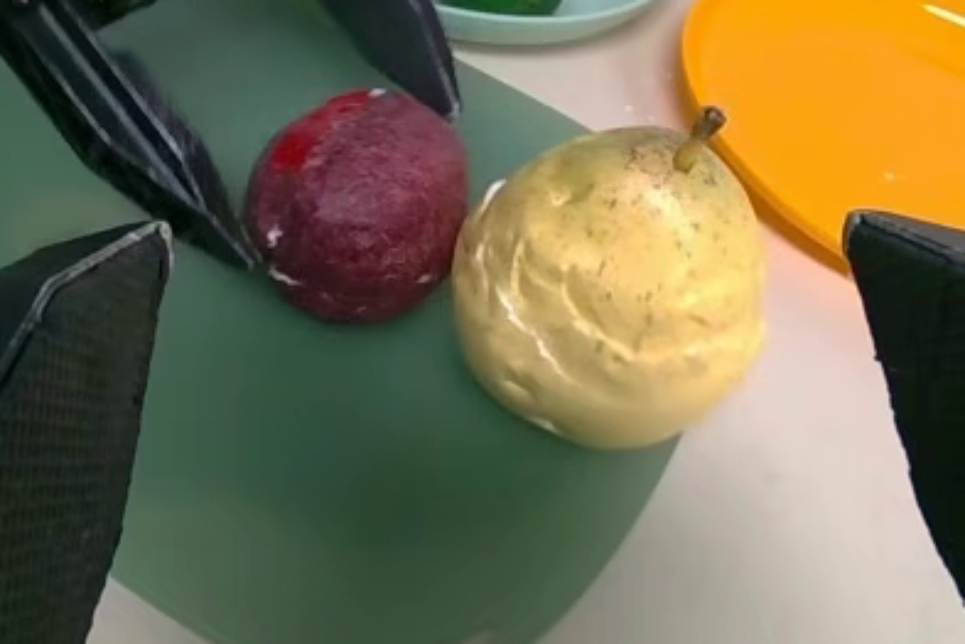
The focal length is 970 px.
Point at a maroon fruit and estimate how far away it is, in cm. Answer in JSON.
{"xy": [357, 207], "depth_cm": 23.6}
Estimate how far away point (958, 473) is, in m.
0.080
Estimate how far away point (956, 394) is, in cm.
8.0
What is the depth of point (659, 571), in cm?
22.7
